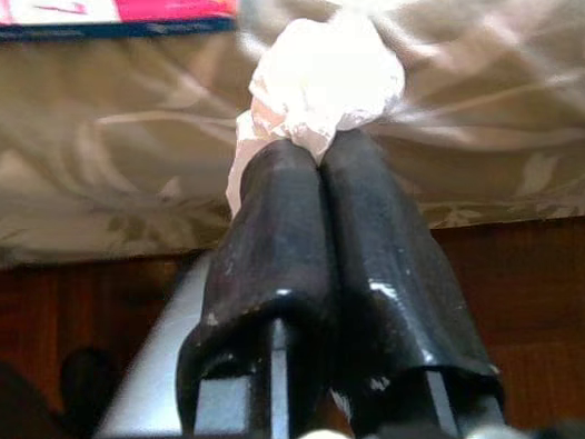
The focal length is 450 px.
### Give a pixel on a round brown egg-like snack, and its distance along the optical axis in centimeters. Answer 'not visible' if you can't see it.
not visible

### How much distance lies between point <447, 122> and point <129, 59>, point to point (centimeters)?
About 15.1 centimetres

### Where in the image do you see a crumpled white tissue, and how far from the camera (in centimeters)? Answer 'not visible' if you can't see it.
<324, 82>, 8.9 centimetres

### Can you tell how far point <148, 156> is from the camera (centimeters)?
About 22.2 centimetres

